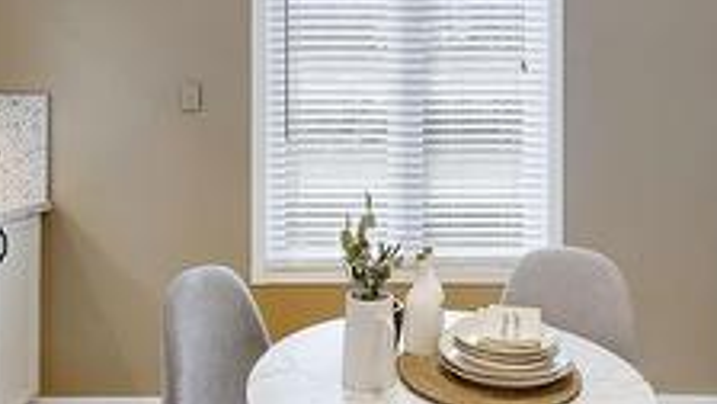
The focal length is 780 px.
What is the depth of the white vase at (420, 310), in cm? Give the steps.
Opposite edges: (431, 253), (418, 355)
Actual span ≈ 22.8 cm
Span in the image = √((431 - 418)² + (355 - 253)²) = 103 px
Distance = focal length · actual span / span in the image = 780 · 22.8 / 103 = 172.7 cm
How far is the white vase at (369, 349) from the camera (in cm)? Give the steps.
Opposite edges: (370, 300), (369, 392)
Actual span ≈ 18.1 cm
Span in the image = √((370 - 369)² + (392 - 300)²) = 92 px
Distance = focal length · actual span / span in the image = 780 · 18.1 / 92 = 153.5 cm
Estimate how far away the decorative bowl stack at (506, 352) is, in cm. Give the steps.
Opposite edges: (439, 350), (565, 350)
Actual span ≈ 25.4 cm
Span in the image = 565 - 439 = 126 px
Distance = focal length · actual span / span in the image = 780 · 25.4 / 126 = 157.2 cm
